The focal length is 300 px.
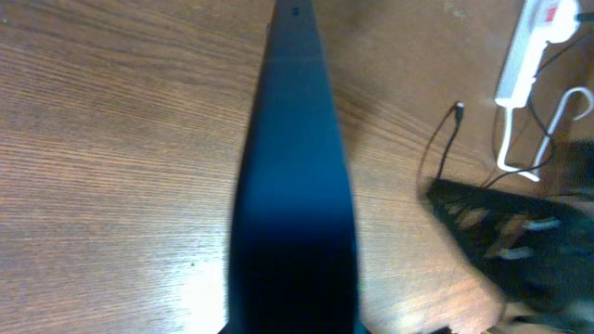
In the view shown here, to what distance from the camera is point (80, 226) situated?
186 millimetres

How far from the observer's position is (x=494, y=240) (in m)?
0.183

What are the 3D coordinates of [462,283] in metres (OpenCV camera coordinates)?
(0.321, 0.225, 0.581)

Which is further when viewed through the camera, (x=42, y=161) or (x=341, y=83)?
(x=341, y=83)

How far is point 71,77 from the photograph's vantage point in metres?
0.166

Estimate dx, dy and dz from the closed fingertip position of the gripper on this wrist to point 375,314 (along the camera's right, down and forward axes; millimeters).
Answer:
(109, 170, 322)

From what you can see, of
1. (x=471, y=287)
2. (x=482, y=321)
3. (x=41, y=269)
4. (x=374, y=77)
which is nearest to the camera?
(x=41, y=269)

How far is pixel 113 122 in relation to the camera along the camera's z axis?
183 millimetres

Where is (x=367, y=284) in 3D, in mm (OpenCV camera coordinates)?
(89, 150, 386)

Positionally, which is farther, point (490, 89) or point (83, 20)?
point (490, 89)

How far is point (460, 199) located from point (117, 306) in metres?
0.248

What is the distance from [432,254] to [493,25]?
1.138 feet

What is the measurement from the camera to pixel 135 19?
0.177 metres

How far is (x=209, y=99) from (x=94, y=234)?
115 mm

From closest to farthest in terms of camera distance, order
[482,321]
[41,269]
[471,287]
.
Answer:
1. [41,269]
2. [471,287]
3. [482,321]

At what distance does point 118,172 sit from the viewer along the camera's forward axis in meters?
0.191

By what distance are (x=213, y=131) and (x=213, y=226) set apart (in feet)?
0.250

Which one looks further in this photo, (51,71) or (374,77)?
(374,77)

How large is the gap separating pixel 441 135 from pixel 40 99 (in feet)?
1.352

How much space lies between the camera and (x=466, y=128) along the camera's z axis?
17.27 inches

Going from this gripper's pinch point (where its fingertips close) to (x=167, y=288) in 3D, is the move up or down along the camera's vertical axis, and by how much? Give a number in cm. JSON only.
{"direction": "down", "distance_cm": 5.8}

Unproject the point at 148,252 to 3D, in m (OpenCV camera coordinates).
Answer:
(-0.106, 0.061, 0.215)

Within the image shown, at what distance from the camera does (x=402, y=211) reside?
1.287 feet

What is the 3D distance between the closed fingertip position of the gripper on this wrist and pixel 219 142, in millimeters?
152

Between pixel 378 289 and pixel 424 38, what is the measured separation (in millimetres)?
319

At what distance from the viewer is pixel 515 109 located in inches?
20.74

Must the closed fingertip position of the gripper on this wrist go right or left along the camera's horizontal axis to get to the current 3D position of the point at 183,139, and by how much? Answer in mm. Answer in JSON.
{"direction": "left", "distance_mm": 79}
